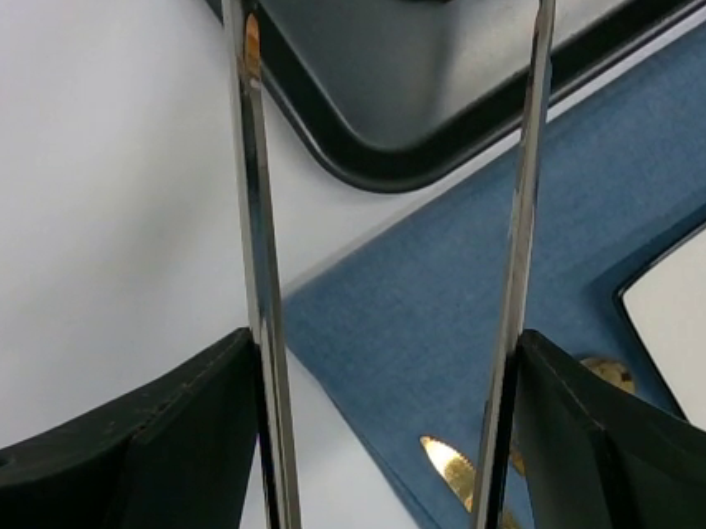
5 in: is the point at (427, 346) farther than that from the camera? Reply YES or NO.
YES
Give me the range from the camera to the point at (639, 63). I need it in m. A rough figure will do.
0.26 m
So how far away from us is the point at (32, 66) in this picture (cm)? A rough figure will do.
28 cm
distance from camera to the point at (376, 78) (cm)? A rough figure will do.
27 cm
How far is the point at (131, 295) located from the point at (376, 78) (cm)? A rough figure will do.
14 cm
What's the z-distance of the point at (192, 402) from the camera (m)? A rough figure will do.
0.10 m
